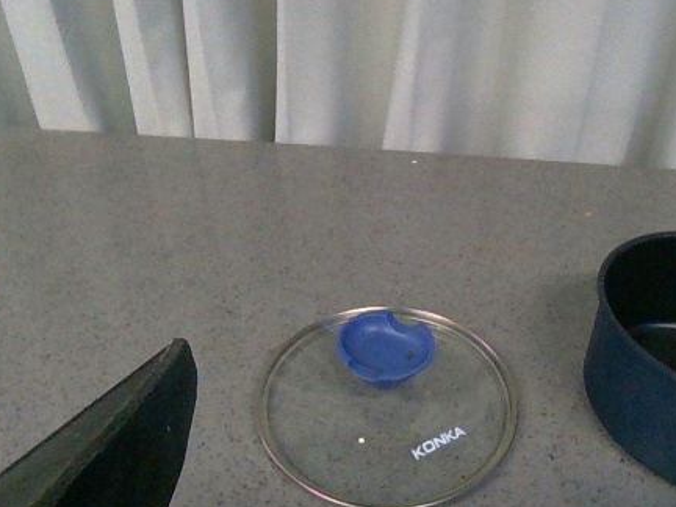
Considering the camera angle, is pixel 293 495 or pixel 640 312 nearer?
pixel 293 495

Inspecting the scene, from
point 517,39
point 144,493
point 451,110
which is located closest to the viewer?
point 144,493

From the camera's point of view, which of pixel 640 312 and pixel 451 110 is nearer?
pixel 640 312

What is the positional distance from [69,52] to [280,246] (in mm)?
368

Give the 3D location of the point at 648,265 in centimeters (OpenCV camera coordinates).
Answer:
(22.0, 0.8, 42.6)

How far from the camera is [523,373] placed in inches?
16.93

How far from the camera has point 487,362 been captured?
437 mm

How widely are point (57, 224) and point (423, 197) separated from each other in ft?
1.173

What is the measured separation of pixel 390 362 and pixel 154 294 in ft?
0.739

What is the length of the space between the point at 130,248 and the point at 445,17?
388 millimetres

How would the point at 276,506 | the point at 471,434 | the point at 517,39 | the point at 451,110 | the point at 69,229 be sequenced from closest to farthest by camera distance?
the point at 276,506
the point at 471,434
the point at 69,229
the point at 517,39
the point at 451,110

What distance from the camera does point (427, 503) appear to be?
34.3 cm

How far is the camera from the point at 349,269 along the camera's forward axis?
1.759 ft

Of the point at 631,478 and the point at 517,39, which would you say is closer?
the point at 631,478

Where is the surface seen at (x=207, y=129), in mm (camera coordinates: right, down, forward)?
(-155, -149, 753)

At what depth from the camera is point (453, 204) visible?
0.630 metres

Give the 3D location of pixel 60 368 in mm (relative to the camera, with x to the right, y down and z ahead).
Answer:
(-191, 79, 446)

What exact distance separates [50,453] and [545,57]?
662 mm

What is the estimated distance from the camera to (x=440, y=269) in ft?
1.748

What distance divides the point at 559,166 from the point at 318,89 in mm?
288

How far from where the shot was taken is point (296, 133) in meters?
0.737

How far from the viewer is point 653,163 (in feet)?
2.333

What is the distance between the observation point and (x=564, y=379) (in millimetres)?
423
